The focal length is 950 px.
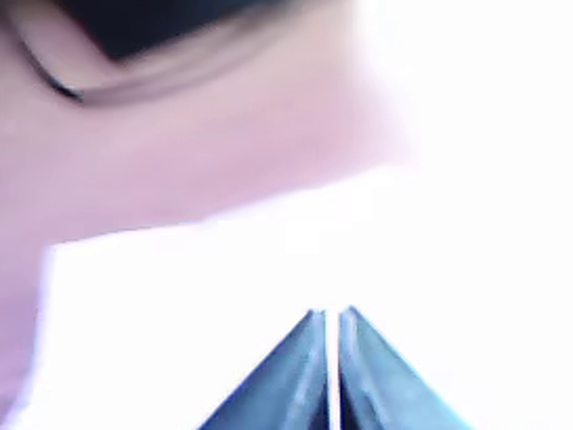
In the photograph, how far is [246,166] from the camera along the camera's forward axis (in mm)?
459

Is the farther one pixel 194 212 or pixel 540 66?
pixel 540 66

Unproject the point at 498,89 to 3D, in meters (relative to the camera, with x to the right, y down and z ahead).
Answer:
(0.112, -0.066, 0.495)

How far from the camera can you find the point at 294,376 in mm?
110

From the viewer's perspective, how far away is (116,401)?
36.6 centimetres

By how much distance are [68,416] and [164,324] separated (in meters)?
0.05

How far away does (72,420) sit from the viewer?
1.184 feet

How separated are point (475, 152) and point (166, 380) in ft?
0.62

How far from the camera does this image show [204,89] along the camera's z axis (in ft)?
1.66

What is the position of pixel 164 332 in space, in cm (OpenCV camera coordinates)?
(-4.9, 4.7, 38.8)

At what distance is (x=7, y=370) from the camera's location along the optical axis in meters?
0.38

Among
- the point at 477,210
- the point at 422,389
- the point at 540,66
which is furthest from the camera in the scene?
the point at 540,66

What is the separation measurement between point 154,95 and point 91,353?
0.555 feet

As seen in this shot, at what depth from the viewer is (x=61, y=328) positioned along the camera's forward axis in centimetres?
39.3

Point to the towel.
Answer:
(246,351)

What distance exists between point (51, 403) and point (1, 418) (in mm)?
18

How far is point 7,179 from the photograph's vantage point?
0.46 m

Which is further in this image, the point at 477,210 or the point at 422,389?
the point at 477,210
